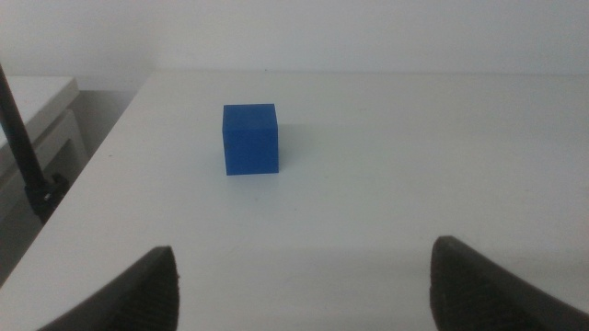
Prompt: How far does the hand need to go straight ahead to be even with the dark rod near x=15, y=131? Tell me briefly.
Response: Looks like 308mm.

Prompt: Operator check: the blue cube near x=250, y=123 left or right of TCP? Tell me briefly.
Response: Left, I think.

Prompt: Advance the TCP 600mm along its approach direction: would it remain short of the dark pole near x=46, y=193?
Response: No

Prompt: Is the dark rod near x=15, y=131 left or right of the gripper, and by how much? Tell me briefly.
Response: 284mm to the left to line up with the dark rod near x=15, y=131.

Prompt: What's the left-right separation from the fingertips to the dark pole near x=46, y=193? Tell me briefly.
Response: Should be 270mm to the left.

